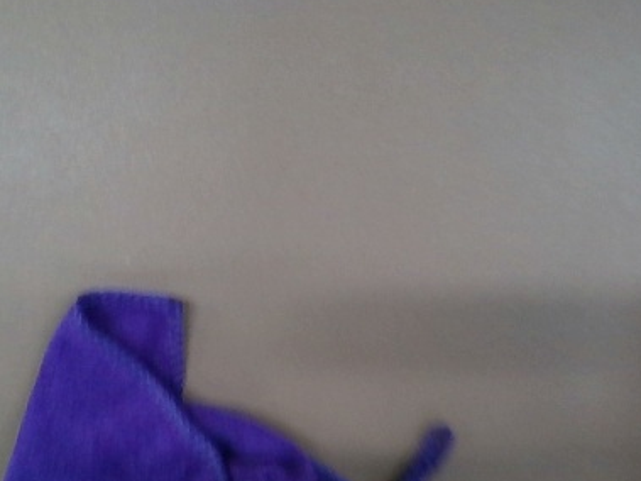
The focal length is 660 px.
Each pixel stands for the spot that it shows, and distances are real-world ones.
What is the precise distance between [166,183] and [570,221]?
0.16 m

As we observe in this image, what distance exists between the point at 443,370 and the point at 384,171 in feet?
0.27

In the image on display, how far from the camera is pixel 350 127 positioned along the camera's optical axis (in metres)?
0.26

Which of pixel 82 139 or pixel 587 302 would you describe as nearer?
pixel 82 139

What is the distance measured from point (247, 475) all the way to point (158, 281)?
82 mm

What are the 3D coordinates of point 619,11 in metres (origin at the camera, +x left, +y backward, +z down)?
(-0.113, -0.268, -0.086)

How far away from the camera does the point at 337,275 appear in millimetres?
260

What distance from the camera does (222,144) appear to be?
0.25 metres

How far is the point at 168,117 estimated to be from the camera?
252 millimetres

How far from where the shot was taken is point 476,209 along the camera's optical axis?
26.5 centimetres

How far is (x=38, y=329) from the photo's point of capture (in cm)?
25.0

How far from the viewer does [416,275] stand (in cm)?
26.4

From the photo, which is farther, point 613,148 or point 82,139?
point 613,148

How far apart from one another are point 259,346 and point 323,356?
0.086 feet

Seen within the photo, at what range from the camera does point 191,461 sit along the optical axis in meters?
0.23

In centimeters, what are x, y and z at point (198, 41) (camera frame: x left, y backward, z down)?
(4.7, -25.2, -7.5)

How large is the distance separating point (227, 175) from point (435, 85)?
0.284 ft

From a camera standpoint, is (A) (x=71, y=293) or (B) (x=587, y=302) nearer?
(A) (x=71, y=293)

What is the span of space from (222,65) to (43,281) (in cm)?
10.9

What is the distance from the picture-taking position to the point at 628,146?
0.886ft

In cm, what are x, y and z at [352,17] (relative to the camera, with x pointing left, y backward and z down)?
(-1.1, -25.8, -8.3)
